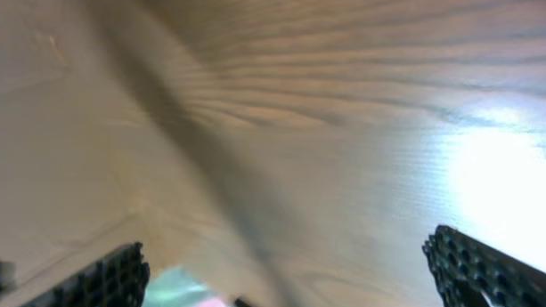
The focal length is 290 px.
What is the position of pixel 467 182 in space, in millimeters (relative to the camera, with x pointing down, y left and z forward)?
(18, -118, 173)

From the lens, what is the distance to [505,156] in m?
0.153

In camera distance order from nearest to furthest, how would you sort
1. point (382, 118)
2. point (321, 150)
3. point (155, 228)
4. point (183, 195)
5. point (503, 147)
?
1. point (503, 147)
2. point (382, 118)
3. point (321, 150)
4. point (183, 195)
5. point (155, 228)

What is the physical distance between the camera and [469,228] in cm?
18.6

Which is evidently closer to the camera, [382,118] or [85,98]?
[382,118]

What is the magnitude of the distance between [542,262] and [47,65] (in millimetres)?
825

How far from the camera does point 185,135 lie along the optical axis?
40.5cm

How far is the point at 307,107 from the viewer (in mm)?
231

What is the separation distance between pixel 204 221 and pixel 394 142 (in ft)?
1.327

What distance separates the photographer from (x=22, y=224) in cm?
61.3

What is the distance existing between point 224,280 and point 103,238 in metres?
0.347

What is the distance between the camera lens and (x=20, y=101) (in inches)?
23.41

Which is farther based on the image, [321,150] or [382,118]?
[321,150]

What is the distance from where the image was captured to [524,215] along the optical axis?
0.527ft

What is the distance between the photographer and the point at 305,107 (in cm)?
23.3

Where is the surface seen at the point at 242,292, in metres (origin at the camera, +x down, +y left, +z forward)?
(0.270, 0.059, 0.561)

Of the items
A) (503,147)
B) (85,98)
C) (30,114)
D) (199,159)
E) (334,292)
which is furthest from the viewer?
(85,98)

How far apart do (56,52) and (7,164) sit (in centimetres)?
25.4

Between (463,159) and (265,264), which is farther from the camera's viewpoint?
(265,264)

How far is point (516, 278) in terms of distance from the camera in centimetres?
6.6

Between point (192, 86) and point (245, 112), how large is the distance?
8.6 centimetres

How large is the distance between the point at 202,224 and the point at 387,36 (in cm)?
46.2

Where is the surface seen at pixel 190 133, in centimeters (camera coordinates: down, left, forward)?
(-2.7, 11.2, 39.4)
